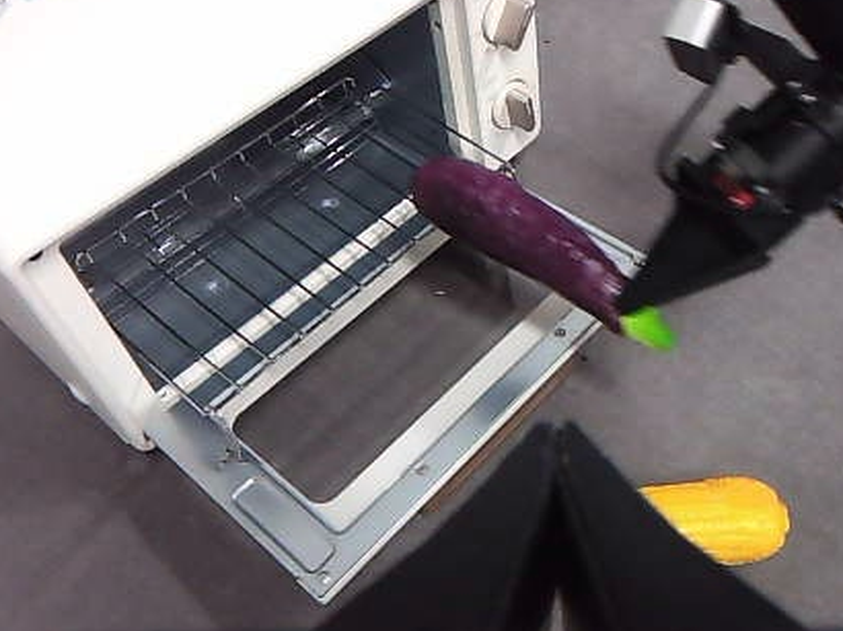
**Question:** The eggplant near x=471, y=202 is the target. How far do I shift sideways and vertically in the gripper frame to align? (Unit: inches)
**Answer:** To line the gripper up with the eggplant near x=471, y=202 in its own frame, it should move 1.9 inches to the left and 3.2 inches down.

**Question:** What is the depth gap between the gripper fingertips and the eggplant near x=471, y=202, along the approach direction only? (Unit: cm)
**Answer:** Approximately 41.0 centimetres.

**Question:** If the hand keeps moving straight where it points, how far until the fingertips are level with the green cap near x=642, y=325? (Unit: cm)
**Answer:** 36.8 centimetres ahead.

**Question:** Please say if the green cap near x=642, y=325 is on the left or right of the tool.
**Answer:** Right, judging by the image.

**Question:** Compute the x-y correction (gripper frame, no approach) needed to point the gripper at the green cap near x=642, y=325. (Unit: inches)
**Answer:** Go 1.9 inches to the right and 5.5 inches down.

